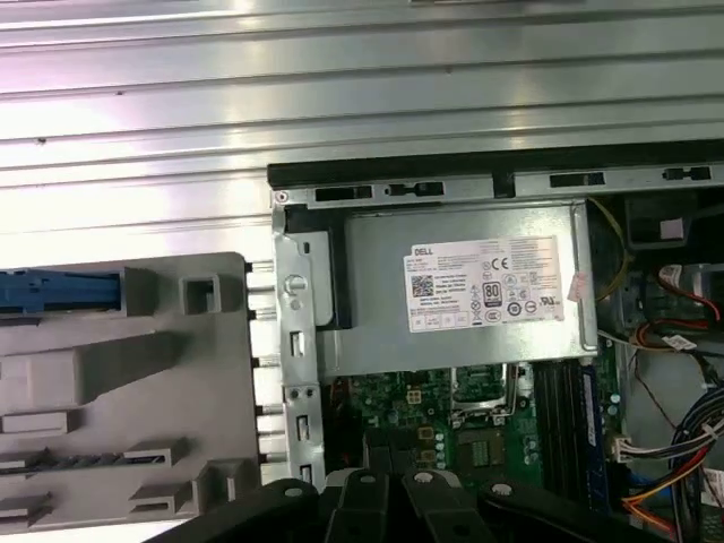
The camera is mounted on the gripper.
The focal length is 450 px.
is point column 169, row 362 closer than 300 millimeters to the camera No
is point column 28, row 60 closer than 280 millimeters to the camera No
is point column 158, row 253 closer than 200 millimeters to the camera No
